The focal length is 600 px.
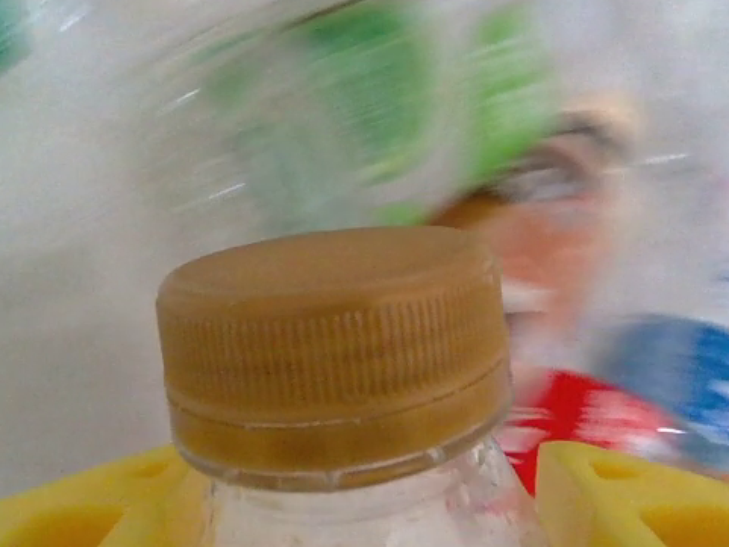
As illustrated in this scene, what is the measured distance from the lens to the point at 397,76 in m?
0.135

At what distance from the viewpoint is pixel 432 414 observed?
0.065m

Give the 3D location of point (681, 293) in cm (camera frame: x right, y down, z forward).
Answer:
(18.4, 1.1, 34.1)

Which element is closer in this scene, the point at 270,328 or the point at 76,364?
the point at 270,328

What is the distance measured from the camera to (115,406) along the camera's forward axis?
0.153 m

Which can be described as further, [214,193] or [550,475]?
[214,193]

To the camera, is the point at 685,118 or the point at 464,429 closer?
the point at 464,429

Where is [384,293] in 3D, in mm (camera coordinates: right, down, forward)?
(2, 2, 61)

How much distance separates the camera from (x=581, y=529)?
0.073 metres

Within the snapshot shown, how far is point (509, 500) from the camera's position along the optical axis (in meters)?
0.079

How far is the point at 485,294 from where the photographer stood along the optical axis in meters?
0.070

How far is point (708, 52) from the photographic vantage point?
1.191 ft

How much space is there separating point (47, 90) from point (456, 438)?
13.0cm

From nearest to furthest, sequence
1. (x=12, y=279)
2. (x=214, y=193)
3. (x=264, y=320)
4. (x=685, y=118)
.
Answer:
(x=264, y=320) < (x=12, y=279) < (x=214, y=193) < (x=685, y=118)

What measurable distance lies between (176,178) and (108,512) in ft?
0.351

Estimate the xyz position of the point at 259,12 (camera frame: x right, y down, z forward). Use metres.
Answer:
(-0.031, -0.078, 0.175)

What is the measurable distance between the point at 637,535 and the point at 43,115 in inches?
5.76

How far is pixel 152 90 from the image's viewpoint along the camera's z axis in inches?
6.14

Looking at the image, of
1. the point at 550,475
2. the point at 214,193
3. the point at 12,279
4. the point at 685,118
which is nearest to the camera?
the point at 550,475

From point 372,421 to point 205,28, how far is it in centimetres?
14.0

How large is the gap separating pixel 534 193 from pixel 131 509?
14.2cm

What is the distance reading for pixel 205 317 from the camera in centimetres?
6.4

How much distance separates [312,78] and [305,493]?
0.286ft
